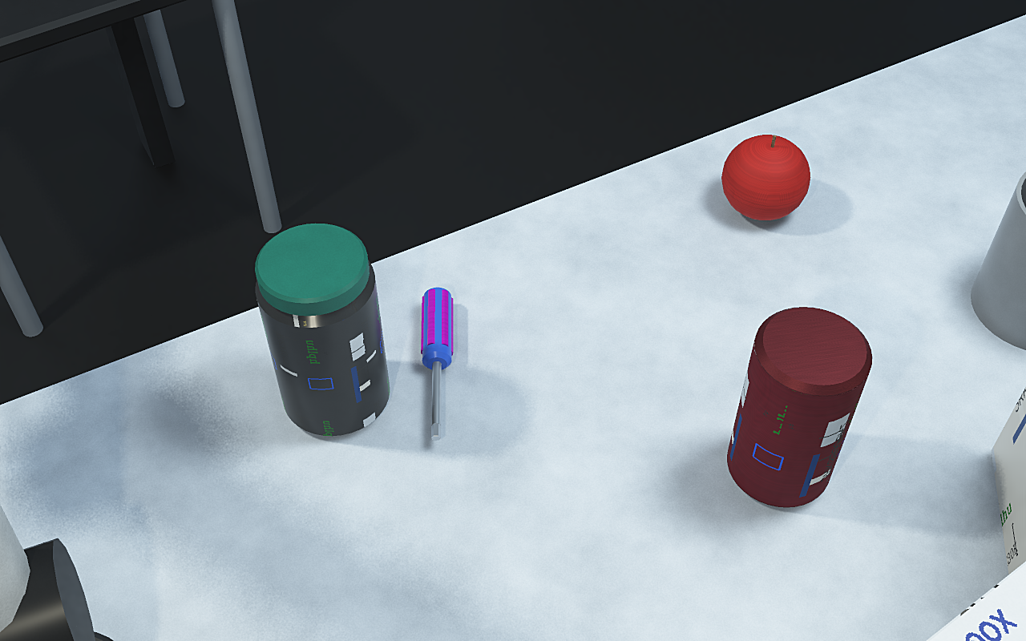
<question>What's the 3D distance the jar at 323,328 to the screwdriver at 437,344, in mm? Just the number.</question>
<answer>127</answer>
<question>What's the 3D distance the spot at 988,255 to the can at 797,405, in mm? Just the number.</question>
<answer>262</answer>
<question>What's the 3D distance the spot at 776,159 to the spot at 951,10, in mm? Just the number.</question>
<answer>1544</answer>
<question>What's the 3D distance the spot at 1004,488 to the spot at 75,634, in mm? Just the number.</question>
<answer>541</answer>
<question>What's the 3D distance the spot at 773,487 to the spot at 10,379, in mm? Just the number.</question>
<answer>1223</answer>
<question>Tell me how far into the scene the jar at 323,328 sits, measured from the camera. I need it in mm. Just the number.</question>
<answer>664</answer>
